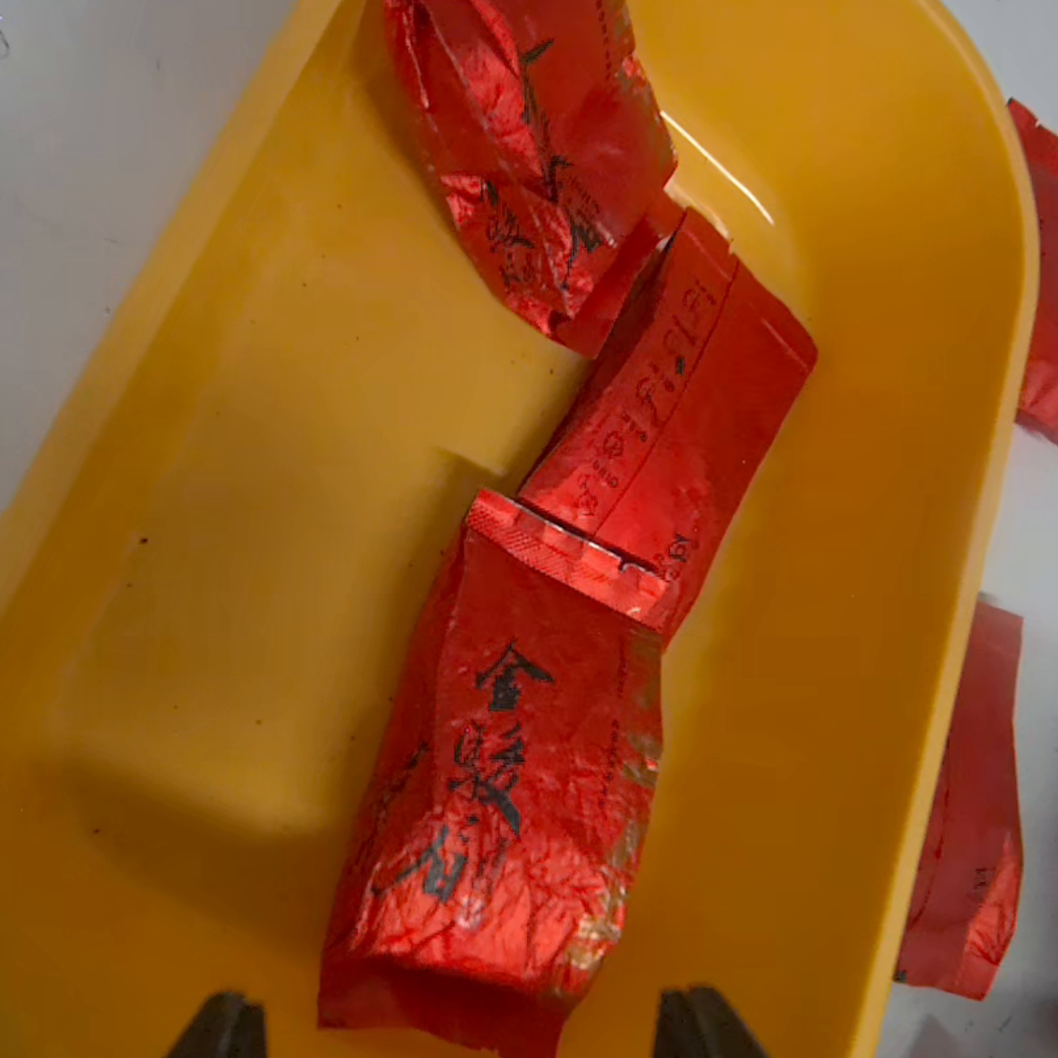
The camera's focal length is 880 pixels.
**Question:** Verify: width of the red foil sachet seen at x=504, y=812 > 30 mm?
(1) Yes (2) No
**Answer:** 1

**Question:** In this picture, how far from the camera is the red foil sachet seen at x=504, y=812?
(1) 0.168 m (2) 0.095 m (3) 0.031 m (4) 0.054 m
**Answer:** 1

